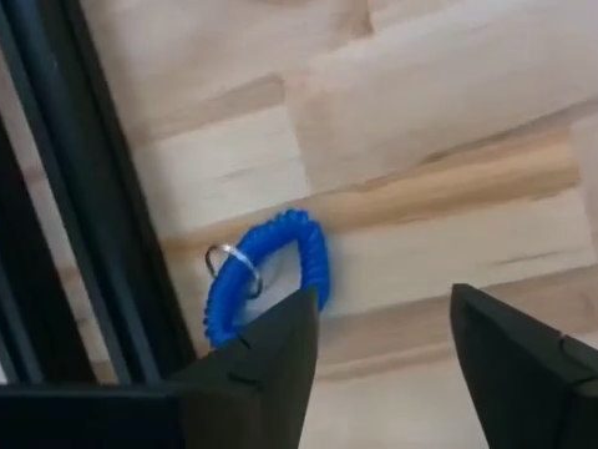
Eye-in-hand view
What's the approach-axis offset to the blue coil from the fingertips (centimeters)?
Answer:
4
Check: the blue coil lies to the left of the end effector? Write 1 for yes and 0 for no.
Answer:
1
